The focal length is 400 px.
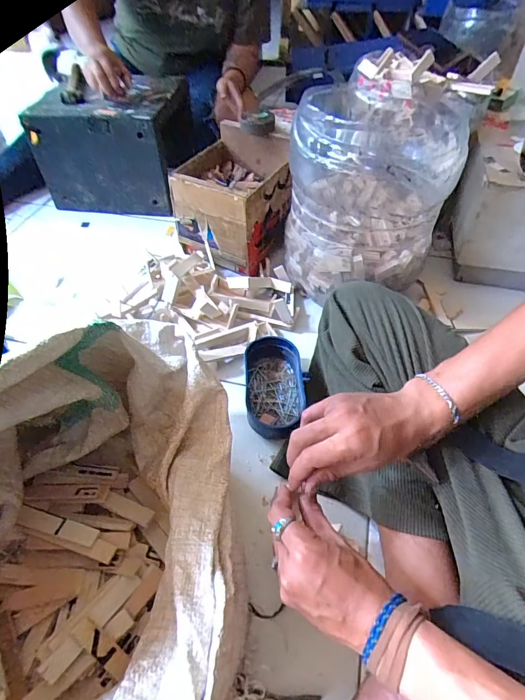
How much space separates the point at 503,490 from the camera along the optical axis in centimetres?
38.1

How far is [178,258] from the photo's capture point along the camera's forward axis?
785 mm

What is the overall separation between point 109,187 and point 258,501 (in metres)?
0.706

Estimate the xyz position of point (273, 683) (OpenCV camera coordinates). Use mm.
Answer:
(11, 324, 389)

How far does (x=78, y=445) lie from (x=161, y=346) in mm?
146

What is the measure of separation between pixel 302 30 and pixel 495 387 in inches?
47.46

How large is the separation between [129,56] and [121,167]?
0.426 m

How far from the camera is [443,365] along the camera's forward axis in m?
0.400

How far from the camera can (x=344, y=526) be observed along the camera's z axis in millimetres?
482

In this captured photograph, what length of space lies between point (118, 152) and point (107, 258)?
8.26 inches

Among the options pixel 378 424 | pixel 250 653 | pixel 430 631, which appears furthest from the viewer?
pixel 250 653

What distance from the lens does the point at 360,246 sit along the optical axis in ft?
1.941

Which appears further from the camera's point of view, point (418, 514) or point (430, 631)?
point (418, 514)

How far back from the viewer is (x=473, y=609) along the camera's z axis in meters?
0.323

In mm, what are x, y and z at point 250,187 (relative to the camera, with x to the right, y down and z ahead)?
(-21, -293, 723)

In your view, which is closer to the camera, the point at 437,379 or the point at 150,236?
the point at 437,379

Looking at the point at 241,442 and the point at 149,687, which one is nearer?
the point at 149,687

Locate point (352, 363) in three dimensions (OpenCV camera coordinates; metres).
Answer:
(0.113, 0.017, 0.501)

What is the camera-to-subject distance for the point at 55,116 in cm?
73.5

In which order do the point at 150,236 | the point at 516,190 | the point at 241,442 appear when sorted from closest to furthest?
the point at 241,442 < the point at 516,190 < the point at 150,236

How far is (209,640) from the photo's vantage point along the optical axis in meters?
0.306

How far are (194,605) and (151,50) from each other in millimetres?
1148

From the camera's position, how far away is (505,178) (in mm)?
625
